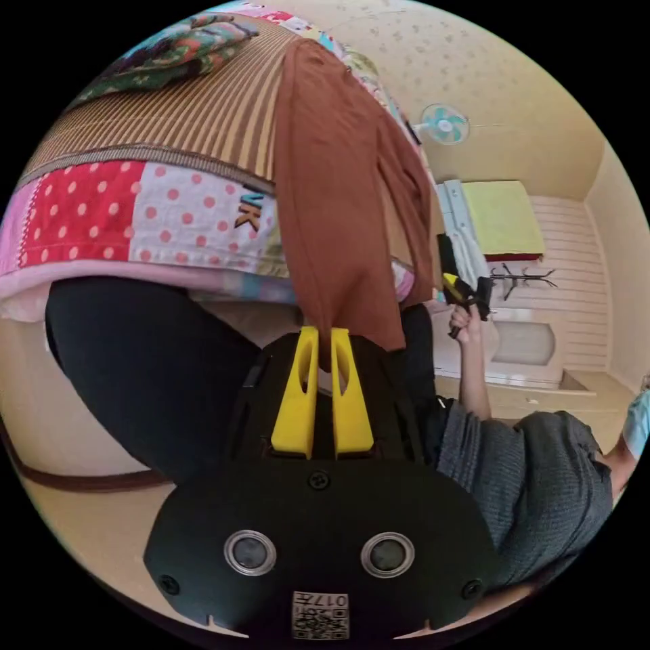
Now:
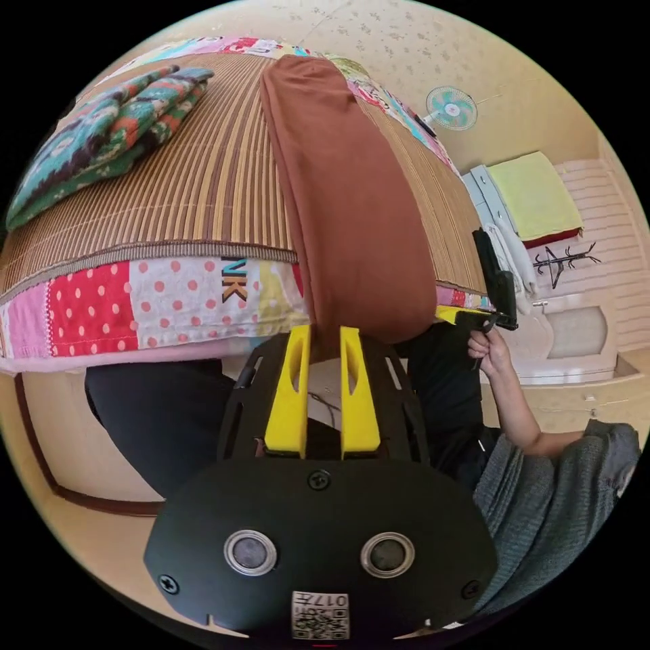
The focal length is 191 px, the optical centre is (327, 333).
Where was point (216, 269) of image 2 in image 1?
[235, 194]
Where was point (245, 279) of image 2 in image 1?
[260, 212]
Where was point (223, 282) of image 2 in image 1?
[240, 208]
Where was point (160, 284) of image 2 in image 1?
[175, 192]
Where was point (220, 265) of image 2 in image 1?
[240, 192]
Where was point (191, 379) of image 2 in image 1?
[183, 305]
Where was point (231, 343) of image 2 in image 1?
[226, 277]
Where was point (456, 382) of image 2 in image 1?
[415, 358]
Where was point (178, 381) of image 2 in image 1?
[168, 304]
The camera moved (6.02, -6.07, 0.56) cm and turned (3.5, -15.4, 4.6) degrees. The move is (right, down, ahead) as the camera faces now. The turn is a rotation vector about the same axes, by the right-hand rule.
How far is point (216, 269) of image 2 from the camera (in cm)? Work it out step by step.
Same point in image 1: (235, 194)
Lens distortion: too large to triangulate
Estimated depth ≈ 18.2 cm
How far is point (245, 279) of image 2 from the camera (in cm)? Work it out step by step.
Same point in image 1: (260, 212)
Lens distortion: too large to triangulate
Estimated depth ≈ 20.4 cm
